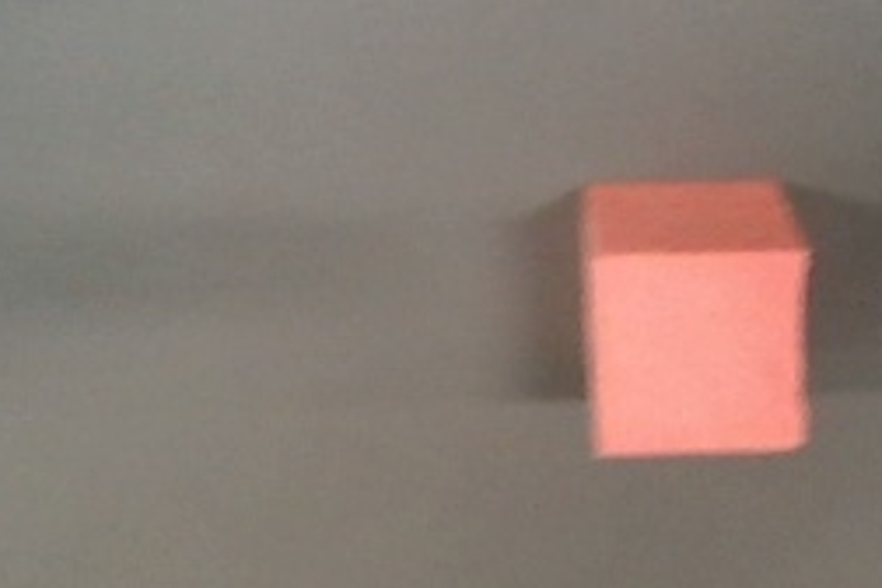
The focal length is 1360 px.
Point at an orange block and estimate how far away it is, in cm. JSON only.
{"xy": [698, 267], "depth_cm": 37.0}
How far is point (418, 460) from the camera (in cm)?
45.6
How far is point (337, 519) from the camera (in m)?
0.464
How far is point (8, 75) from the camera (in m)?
0.411
